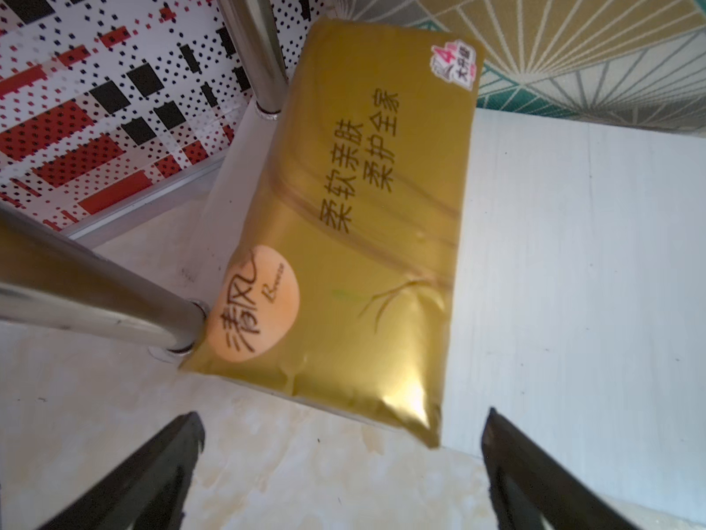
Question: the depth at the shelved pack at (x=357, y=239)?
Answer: ~91 millimeters

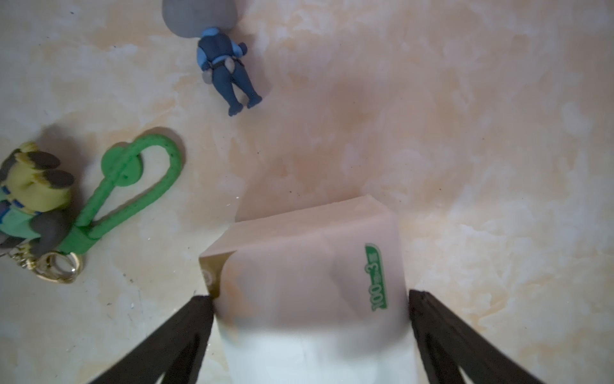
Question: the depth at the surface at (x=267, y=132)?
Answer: ~134 millimeters

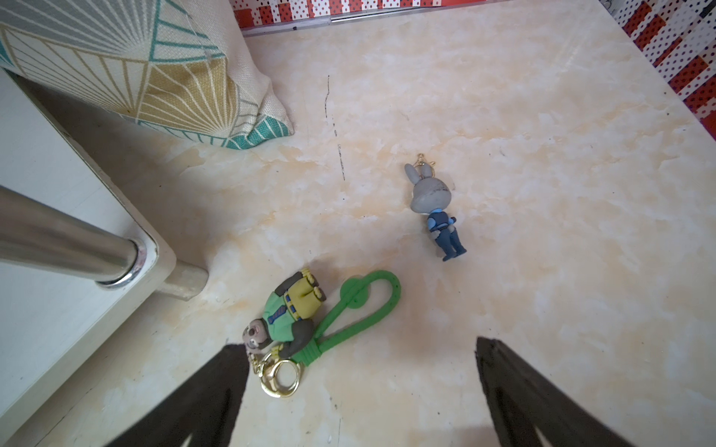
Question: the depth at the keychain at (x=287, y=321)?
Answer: ~180 millimeters

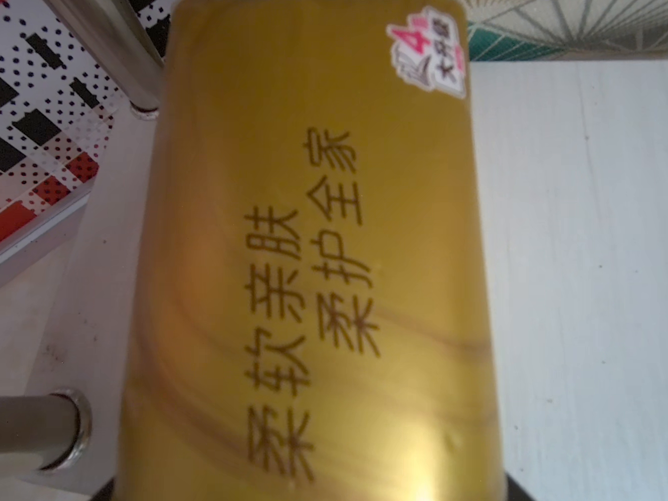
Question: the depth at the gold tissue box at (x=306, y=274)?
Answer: ~60 millimeters

